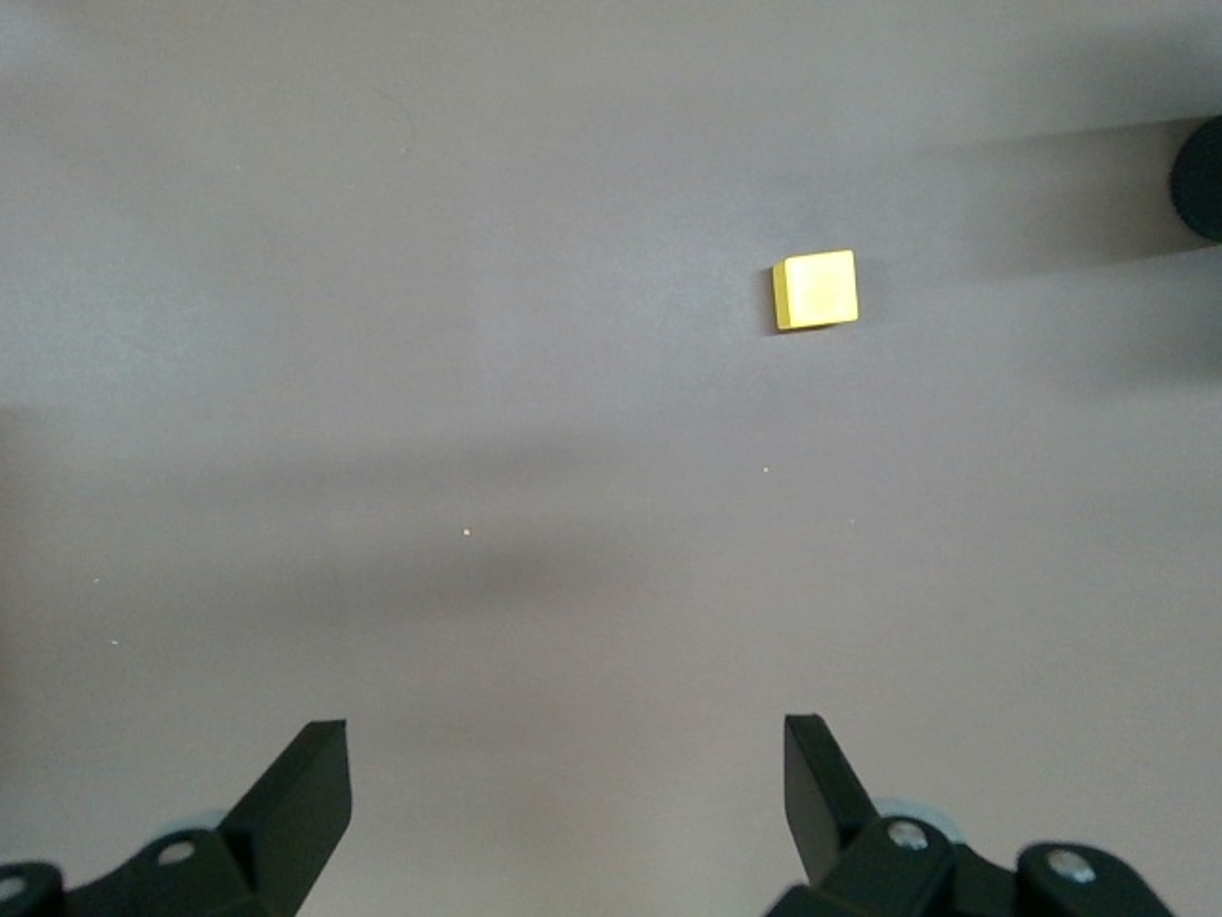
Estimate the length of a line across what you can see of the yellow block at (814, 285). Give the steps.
True size ≈ 5.1 cm
Endpoints: (811, 254), (819, 326)
Apparent size = sqrt((819 - 811)^2 + (326 - 254)^2) = 72 px
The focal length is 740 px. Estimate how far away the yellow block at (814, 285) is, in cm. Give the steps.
Distance = focal length * true size / apparent size = 740 * 5.1 / 72 = 52.4 cm
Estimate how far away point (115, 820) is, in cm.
64.2
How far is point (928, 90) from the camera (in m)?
0.550
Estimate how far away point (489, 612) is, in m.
0.613
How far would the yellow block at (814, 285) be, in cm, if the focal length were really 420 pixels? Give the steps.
Distance = focal length * true size / apparent size = 420 * 5.1 / 72 = 29.8 cm
